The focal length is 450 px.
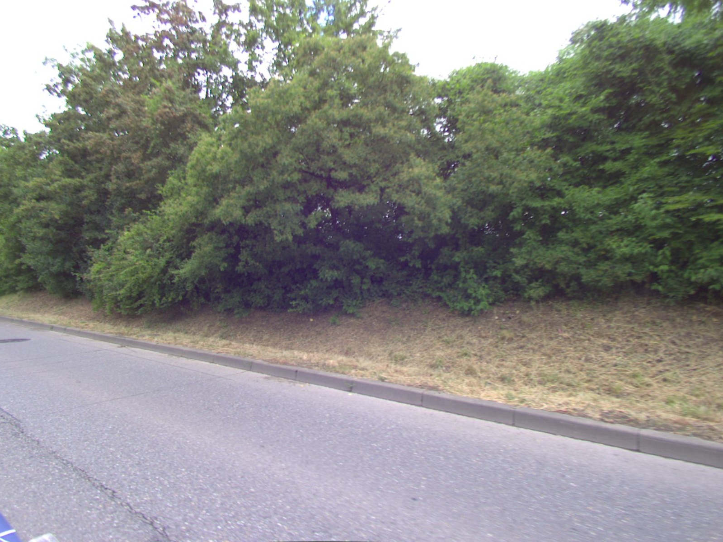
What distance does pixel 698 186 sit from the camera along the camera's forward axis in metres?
6.32

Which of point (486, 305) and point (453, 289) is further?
point (453, 289)

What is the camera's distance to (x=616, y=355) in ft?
19.5

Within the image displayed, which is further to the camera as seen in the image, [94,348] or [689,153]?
[94,348]

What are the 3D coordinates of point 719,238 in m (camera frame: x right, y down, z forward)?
(4.62, -0.41, 6.24)

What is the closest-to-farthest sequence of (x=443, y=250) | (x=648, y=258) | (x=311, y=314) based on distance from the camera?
(x=648, y=258) < (x=443, y=250) < (x=311, y=314)

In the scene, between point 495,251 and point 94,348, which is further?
point 94,348

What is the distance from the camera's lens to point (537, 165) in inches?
272

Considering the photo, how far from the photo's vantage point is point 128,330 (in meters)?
11.2

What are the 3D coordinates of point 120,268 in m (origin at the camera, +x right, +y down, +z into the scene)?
(-6.61, -0.05, 11.90)

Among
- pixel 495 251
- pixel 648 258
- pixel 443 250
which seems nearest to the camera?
pixel 648 258

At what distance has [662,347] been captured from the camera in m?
5.84

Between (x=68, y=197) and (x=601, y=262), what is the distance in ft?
55.2

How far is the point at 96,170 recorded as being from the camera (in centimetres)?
1508

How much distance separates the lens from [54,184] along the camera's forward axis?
16634 mm

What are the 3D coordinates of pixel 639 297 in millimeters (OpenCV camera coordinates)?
(3900, 366, 6691)

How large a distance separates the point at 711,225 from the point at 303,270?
714 centimetres

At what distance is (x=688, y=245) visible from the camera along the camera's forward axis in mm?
6366

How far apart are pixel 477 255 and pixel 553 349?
2074 millimetres

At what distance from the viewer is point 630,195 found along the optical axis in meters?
6.82

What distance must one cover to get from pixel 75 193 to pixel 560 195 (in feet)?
56.2

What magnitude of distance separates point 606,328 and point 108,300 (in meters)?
12.7

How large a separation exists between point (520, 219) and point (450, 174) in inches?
51.5
